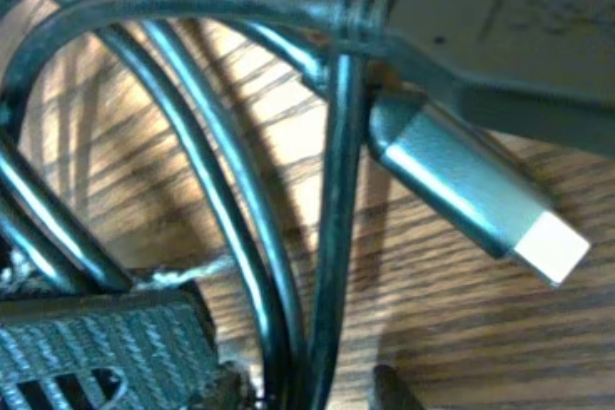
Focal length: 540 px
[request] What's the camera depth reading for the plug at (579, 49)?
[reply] 5.0 cm.
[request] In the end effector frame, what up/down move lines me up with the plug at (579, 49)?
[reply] 6.2 cm up.
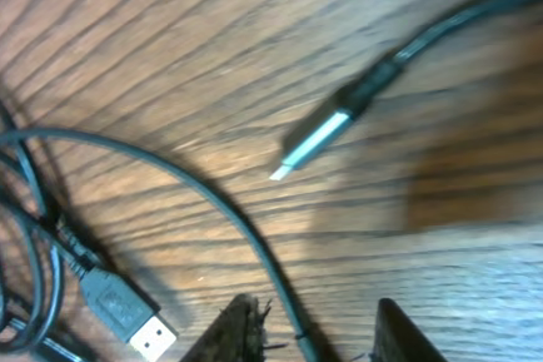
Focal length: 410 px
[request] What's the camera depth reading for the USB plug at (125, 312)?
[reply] 16.9 cm.
